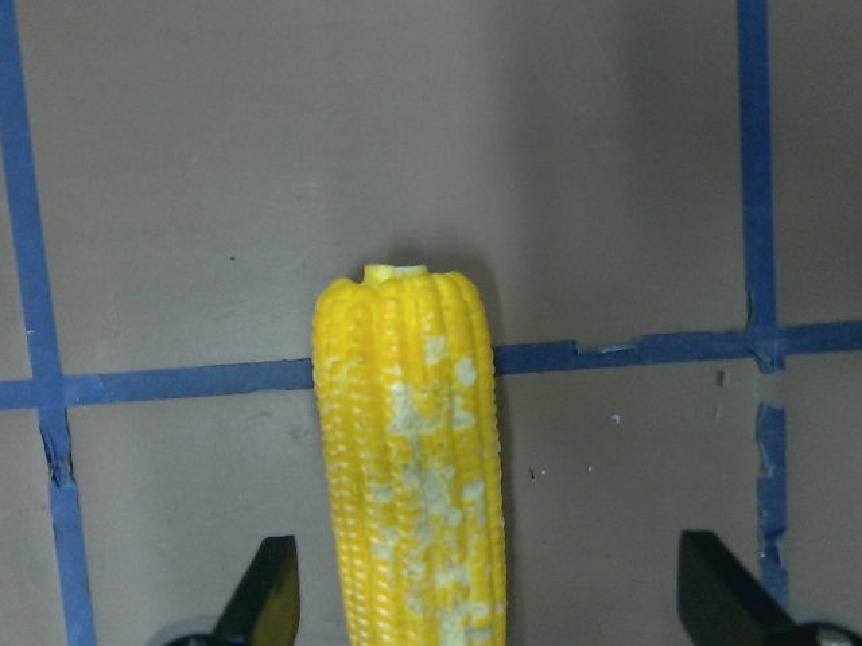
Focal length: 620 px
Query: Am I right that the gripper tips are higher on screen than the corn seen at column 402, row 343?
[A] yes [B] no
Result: [B] no
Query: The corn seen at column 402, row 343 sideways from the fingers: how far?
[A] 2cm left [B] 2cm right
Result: [A] 2cm left
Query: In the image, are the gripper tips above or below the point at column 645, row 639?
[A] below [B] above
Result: [B] above
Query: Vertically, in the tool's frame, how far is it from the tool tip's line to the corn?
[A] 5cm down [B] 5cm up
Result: [B] 5cm up
